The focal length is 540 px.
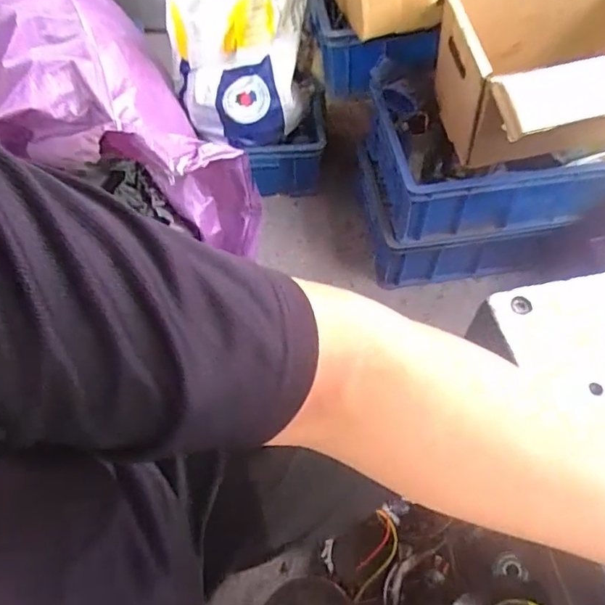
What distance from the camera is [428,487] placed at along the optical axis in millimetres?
309

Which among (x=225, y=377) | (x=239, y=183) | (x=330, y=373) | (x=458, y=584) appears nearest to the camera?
(x=225, y=377)

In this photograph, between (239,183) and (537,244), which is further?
(537,244)

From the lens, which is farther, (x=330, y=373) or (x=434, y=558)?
(x=434, y=558)

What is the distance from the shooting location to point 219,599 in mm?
780

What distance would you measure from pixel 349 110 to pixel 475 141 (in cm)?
37.4

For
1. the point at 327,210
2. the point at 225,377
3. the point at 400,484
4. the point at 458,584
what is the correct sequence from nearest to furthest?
the point at 225,377
the point at 400,484
the point at 458,584
the point at 327,210

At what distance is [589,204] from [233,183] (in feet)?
2.04

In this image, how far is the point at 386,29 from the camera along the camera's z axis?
86.6 centimetres

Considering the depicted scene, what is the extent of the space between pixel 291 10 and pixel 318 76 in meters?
0.15

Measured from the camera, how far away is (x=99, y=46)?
769 mm

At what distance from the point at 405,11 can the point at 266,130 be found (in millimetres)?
346

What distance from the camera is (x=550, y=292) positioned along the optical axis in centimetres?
52.9

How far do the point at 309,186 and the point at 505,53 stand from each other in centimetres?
46.9

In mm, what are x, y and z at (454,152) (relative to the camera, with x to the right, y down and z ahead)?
(291, -287, 990)

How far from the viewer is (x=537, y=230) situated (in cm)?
95.3

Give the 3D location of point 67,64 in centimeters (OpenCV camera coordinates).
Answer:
(-29.8, -30.4, 69.5)

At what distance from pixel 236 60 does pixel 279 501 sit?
2.691 feet

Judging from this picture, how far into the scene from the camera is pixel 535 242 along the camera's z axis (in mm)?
977

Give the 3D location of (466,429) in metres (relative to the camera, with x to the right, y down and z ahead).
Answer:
(0.085, 0.065, 0.273)

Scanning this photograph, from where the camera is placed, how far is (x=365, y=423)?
0.916ft

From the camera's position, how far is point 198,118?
1028 millimetres

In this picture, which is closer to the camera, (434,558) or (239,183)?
(434,558)
